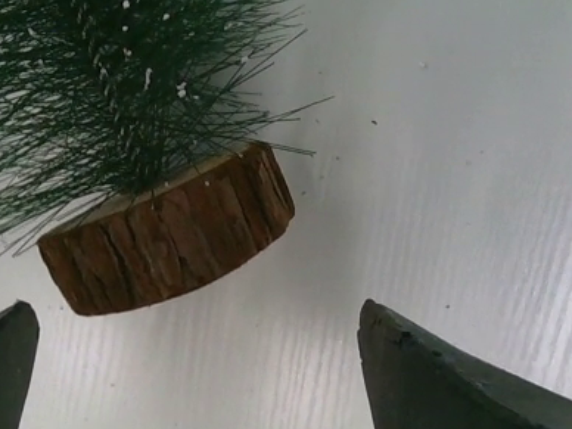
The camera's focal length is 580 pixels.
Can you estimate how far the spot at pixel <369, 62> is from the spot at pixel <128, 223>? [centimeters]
11.4 cm

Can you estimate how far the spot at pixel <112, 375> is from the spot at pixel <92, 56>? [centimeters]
13.6 cm

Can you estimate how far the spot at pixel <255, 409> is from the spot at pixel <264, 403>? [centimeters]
0.5 cm

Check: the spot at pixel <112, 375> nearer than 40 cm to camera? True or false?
true

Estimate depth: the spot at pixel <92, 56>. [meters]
0.175 m

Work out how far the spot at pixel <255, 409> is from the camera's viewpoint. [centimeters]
23.1 cm

